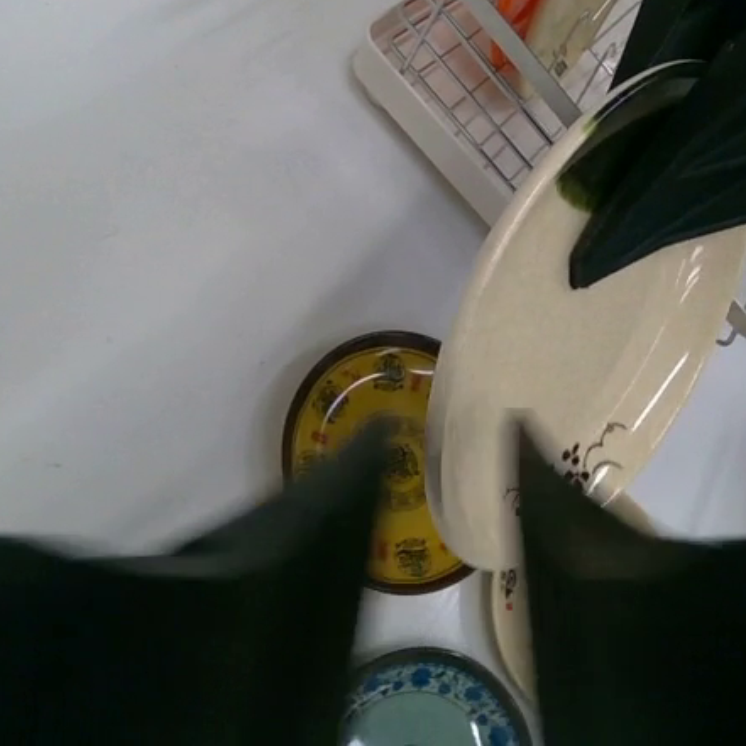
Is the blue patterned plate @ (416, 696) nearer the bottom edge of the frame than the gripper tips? yes
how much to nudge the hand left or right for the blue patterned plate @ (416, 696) 0.9 inches to the left
